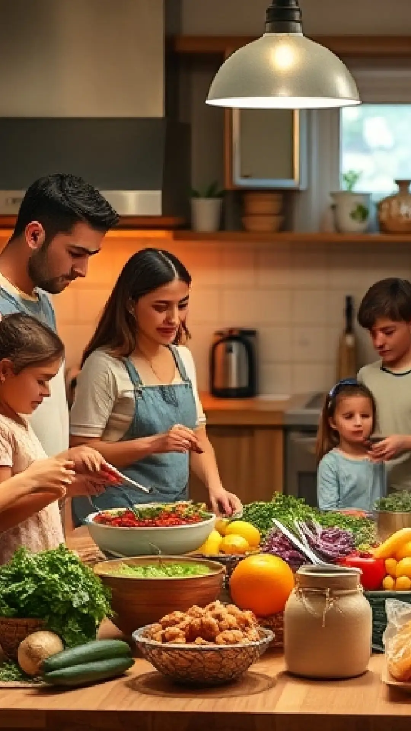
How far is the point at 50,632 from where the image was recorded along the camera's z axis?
7.22 ft

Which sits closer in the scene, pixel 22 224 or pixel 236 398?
pixel 22 224

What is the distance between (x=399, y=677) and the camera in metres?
2.12

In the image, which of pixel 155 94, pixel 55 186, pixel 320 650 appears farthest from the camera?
pixel 155 94

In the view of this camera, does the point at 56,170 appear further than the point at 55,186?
Yes

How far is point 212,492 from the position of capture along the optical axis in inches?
137

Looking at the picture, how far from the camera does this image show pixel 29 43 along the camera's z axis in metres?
5.40

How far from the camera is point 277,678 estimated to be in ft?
7.22

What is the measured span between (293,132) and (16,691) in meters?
3.76

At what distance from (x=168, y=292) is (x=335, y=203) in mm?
2261

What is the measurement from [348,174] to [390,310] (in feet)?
5.46

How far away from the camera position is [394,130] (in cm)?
588

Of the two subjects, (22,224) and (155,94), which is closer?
(22,224)

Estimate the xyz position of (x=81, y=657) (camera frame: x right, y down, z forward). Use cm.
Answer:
(-20, 46, 215)

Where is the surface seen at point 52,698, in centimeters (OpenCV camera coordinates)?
(-23, 51, 209)

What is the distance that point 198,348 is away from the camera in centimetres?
596

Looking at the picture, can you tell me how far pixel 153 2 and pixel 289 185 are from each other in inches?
35.7

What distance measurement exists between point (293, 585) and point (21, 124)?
136 inches

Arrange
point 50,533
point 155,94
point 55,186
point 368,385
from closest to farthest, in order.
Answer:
1. point 50,533
2. point 55,186
3. point 368,385
4. point 155,94

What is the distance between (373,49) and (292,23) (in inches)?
102

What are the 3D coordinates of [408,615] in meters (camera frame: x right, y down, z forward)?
(0.34, 0.41, 2.26)

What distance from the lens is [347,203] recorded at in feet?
18.6

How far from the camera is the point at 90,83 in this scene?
17.7 ft
